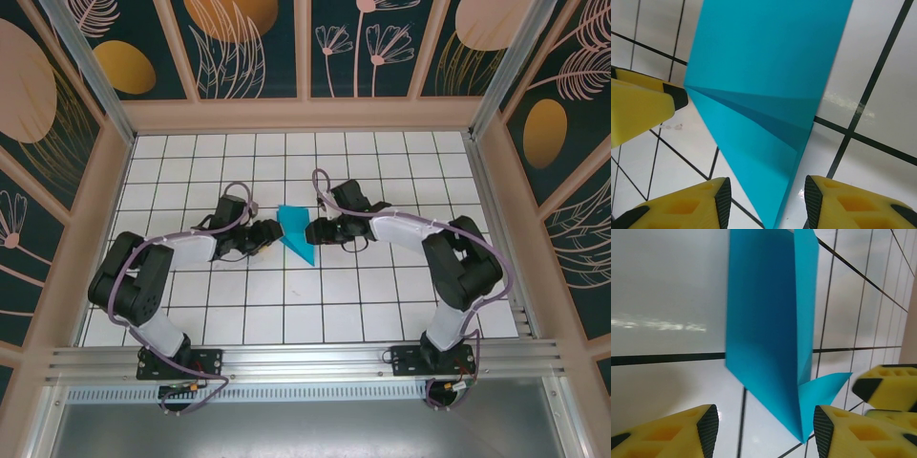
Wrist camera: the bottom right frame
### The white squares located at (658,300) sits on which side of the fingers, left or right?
left

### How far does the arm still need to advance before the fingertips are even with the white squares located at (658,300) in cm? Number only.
1.5

